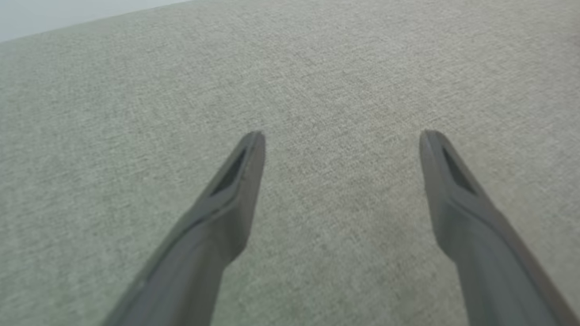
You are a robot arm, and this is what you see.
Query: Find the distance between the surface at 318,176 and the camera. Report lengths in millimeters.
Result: 138
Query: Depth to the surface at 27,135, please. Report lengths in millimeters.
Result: 164
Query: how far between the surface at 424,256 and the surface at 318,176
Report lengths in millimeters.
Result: 45
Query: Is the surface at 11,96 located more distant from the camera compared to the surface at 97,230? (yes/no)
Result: Yes.
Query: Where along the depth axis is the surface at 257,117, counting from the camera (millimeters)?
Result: 163
